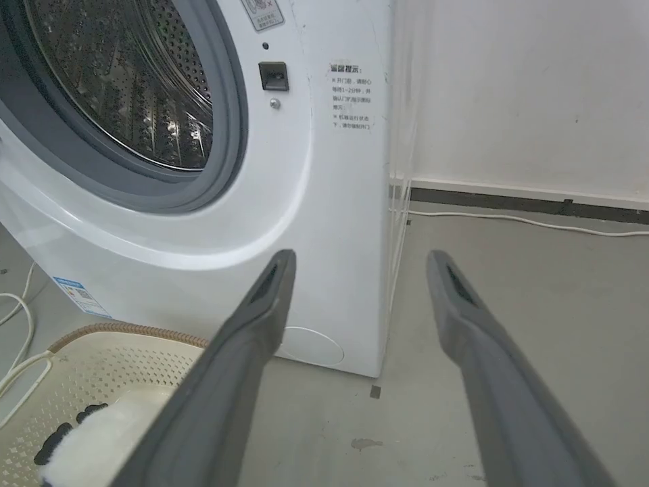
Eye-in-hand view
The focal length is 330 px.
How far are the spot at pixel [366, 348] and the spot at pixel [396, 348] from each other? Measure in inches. I'd say 5.9 inches.
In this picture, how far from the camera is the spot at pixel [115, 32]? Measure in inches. The depth is 16.3 inches.
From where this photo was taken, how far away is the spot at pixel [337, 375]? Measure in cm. Its depth is about 57.4 centimeters.
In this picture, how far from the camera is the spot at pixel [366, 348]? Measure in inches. It's 18.6 inches away.
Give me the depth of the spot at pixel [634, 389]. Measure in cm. That's 48.5 centimeters.
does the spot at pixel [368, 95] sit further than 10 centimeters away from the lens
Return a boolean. true
